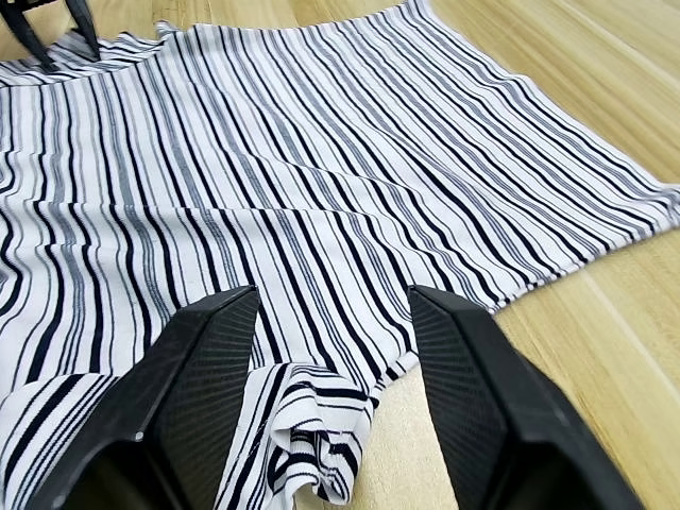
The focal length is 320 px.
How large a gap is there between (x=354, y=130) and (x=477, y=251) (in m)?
0.149

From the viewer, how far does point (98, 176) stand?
240 millimetres

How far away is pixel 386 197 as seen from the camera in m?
0.232

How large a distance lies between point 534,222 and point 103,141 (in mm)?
339

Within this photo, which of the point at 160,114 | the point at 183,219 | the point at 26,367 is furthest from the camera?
the point at 160,114

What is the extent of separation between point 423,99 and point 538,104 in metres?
0.100

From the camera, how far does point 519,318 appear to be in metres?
0.182

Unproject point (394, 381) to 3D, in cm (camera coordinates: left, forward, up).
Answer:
(-2.7, 16.1, -5.4)

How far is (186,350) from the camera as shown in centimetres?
6.3

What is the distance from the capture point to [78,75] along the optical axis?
31.5 centimetres

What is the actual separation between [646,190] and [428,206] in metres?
0.157

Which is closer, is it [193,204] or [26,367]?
[26,367]

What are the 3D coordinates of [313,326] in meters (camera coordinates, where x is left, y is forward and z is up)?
(0.015, 0.179, -0.030)

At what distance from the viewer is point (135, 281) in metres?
0.188

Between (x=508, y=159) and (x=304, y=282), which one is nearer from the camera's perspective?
(x=304, y=282)

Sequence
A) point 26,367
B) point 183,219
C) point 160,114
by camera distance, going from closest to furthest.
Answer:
1. point 26,367
2. point 183,219
3. point 160,114

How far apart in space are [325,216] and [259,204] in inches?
1.85

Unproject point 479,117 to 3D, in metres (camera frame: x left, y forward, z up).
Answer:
(-0.123, 0.285, 0.138)

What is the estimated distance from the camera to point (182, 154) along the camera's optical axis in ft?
0.840

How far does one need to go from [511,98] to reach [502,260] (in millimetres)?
186

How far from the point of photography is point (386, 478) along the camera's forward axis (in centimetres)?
13.5

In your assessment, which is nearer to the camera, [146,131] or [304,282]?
[304,282]

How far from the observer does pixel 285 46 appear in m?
0.351
